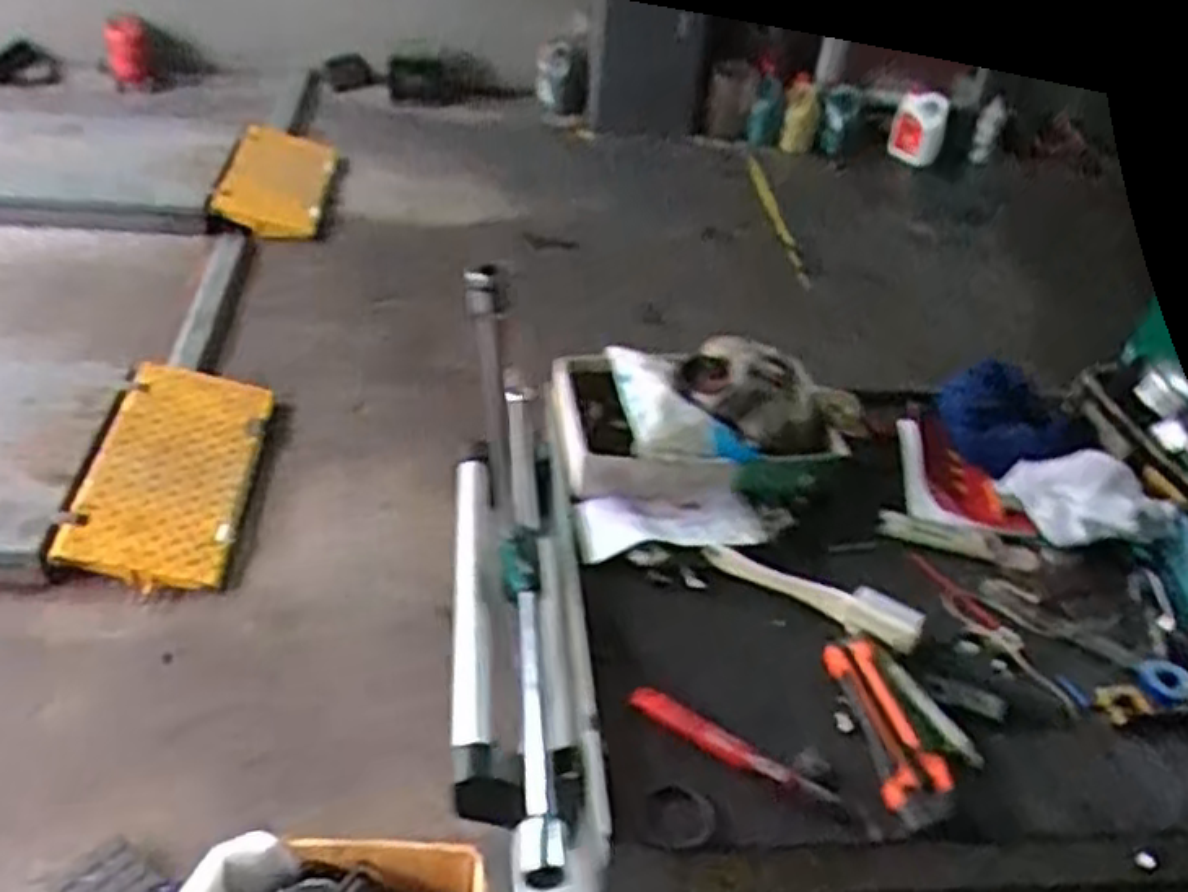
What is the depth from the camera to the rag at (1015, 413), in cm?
90.0
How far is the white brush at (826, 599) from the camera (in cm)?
76.2
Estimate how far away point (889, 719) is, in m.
0.67
